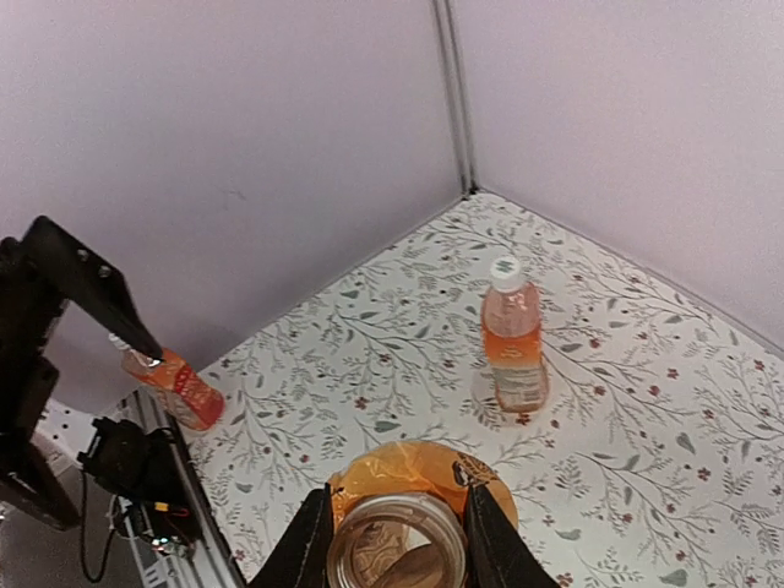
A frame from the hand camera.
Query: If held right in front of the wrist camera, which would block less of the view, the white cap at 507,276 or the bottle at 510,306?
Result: the white cap
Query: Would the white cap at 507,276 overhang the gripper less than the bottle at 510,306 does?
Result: yes
